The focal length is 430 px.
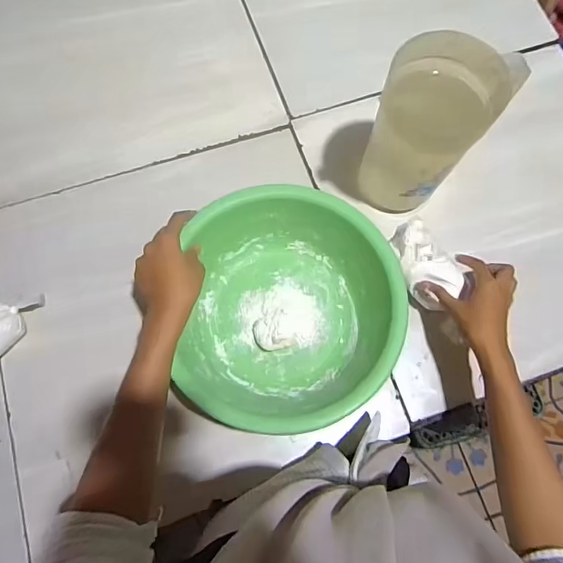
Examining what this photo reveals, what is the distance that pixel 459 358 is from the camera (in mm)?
590

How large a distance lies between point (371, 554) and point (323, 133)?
579 millimetres

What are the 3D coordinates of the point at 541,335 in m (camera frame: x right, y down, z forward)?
(0.396, 0.082, 0.661)

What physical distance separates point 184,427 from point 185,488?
0.088 meters

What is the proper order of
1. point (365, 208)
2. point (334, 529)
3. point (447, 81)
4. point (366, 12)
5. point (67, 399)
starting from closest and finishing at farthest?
1. point (334, 529)
2. point (447, 81)
3. point (67, 399)
4. point (365, 208)
5. point (366, 12)

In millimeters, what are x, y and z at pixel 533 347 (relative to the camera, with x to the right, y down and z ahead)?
(385, 101, 665)

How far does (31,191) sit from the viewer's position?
0.668 meters

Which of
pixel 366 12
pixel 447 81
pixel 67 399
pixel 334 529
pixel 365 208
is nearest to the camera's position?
pixel 334 529

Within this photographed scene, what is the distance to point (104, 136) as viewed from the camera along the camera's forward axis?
0.727 m

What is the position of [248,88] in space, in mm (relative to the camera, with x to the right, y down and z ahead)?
(-58, -337, 759)

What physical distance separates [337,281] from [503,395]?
0.836 feet

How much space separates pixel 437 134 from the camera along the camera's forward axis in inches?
20.53

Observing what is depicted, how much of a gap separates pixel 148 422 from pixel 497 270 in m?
0.457

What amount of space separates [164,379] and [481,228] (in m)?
0.553

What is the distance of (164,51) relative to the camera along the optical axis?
757 mm

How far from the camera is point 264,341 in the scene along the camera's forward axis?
1.922ft

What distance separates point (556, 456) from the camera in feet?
4.394

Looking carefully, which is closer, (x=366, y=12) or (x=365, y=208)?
(x=365, y=208)

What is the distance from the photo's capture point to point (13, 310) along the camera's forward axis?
577 millimetres

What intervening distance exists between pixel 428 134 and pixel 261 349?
1.133 feet

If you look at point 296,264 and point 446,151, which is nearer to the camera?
point 446,151

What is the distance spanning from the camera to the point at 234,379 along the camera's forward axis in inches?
22.82

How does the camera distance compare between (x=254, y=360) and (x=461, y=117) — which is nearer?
(x=461, y=117)
